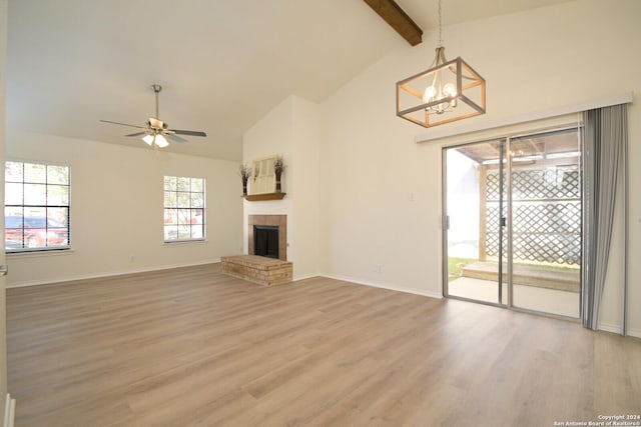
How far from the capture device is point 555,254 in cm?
355

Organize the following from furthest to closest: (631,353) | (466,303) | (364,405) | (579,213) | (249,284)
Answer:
(249,284), (466,303), (579,213), (631,353), (364,405)

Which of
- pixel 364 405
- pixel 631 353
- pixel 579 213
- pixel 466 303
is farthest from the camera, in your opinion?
pixel 466 303

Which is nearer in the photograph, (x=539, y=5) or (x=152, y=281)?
(x=539, y=5)

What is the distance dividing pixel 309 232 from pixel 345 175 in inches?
51.5

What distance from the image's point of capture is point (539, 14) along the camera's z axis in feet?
11.4

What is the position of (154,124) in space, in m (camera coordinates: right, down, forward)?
(-2.15, -1.16, 3.79)

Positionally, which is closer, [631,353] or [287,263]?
[631,353]

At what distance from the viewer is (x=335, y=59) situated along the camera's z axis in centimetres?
484

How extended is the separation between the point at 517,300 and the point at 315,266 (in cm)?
337

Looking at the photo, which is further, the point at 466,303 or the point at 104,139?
the point at 104,139

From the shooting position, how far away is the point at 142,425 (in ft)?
5.63

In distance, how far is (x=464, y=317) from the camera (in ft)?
11.4

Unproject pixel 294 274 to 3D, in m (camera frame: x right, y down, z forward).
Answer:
(-0.48, 1.14, 5.45)

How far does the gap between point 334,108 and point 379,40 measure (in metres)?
1.47

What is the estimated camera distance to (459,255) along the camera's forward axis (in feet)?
14.1

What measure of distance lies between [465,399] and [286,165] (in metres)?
4.53

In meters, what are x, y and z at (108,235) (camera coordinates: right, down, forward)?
(-4.39, 0.46, 6.05)

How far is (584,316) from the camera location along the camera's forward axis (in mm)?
3207

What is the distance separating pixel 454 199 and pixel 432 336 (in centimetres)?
217

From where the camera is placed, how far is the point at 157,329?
319 centimetres

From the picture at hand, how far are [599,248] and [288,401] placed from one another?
3.48 m

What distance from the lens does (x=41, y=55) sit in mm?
3664
